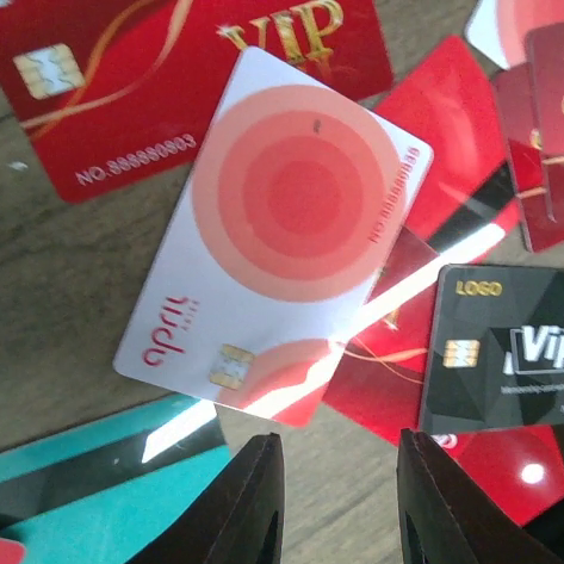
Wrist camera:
Using screen coordinates where y increases downward, is the dy needed to move a cursor from the red card at <112, 84> to the dark card at <533, 346> positive or negative?
=> positive
If the gripper slid straight sideways into the dark card at <533, 346>, which side of the dark card at <533, 346>, as the camera sees it, would take the hit, right or left?
=> left
If the gripper ignored the item closer to the image's top edge, which of the dark card at <533, 346> or the red card at <112, 84> would it pick?
=> the dark card
Numbering them 1 and 2 from the right in this photo, which gets number 1, the dark card at <533, 346> or the red card at <112, 84>?
=> the dark card
If I widen the canvas only on the side where the red card at <112, 84> lies relative to the gripper, do I extend the left or right edge?
=> left
